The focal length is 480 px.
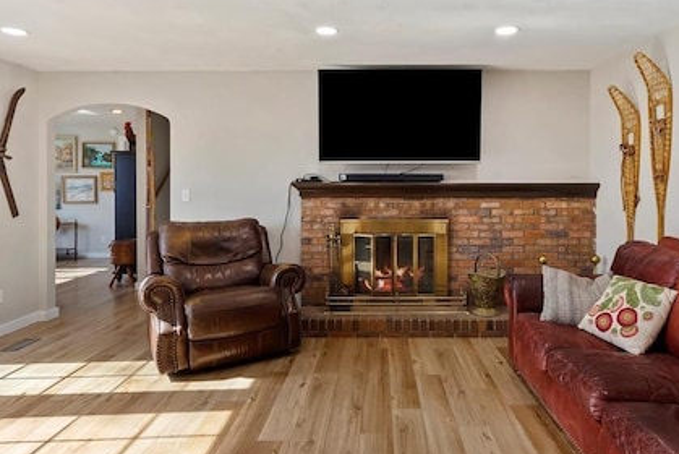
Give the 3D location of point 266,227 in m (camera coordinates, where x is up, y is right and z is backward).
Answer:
(0.01, -0.67, -4.59)

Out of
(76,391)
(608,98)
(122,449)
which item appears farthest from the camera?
(608,98)

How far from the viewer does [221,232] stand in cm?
400

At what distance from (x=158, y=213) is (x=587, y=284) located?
190 inches

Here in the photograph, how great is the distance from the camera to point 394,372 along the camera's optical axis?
10.8 ft

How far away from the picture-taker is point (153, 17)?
9.73ft

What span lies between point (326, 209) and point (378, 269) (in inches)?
28.9

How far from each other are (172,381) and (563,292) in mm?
2521

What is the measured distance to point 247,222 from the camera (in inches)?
162

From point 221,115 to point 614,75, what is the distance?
353 centimetres

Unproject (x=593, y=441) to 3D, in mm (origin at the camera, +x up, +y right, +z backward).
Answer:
(-869, 1042, -1948)

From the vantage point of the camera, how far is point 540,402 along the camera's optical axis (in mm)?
2756

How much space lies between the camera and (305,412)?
2762 mm

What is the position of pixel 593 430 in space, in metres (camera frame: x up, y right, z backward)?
(-0.82, 1.04, -1.94)

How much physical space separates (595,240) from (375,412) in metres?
2.80

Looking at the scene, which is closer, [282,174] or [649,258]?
[649,258]

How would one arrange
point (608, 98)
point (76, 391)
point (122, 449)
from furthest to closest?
point (608, 98) → point (76, 391) → point (122, 449)

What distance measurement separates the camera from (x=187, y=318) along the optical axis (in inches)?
132

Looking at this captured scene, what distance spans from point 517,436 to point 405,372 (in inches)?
38.5

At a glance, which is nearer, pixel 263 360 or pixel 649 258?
pixel 649 258

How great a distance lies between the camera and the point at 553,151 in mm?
4327

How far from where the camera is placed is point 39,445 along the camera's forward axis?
8.34ft

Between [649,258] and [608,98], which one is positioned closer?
[649,258]
